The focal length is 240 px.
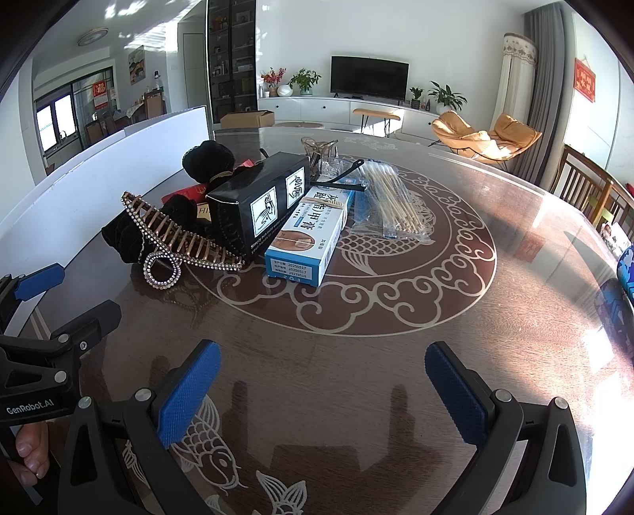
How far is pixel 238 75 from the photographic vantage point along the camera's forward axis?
237.2cm

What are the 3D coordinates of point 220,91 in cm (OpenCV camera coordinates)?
(-143.4, -254.6, 256.7)

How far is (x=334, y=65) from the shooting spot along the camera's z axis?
2.156 metres

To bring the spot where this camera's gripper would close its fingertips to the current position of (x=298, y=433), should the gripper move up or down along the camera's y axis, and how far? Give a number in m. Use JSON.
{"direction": "down", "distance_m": 0.043}

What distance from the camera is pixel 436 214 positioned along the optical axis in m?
0.258

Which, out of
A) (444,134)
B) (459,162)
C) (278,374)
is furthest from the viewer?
(444,134)

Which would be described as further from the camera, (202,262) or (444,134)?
(444,134)

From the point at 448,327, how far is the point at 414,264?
0.211 feet

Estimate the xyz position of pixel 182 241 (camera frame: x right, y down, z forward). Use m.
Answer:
(-0.087, -0.018, 0.135)

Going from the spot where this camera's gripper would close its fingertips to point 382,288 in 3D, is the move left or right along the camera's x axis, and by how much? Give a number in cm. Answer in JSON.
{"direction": "right", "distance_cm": 4.3}

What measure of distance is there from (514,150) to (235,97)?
3366 millimetres

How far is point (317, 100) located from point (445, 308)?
3.031 m

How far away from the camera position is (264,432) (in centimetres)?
9.8

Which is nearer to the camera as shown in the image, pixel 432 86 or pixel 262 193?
pixel 262 193

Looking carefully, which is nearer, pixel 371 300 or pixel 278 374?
pixel 278 374

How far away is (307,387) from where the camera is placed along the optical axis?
0.118 meters

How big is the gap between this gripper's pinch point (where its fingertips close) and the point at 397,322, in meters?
0.052

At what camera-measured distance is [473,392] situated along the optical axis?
6.4 centimetres

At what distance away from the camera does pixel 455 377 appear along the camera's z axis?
7.7cm

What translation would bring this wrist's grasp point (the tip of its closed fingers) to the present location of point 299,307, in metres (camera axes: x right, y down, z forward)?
(-0.015, -0.012, 0.028)

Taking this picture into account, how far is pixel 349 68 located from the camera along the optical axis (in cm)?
214.9

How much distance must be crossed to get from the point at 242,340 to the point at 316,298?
0.184 ft

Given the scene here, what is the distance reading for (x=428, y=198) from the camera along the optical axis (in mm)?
290

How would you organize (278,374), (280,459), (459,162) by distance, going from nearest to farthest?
(280,459)
(278,374)
(459,162)

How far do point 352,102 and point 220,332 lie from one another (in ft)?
9.710

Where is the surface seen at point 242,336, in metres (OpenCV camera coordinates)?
(-0.048, 0.041, 0.140)

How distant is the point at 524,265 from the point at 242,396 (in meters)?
0.283
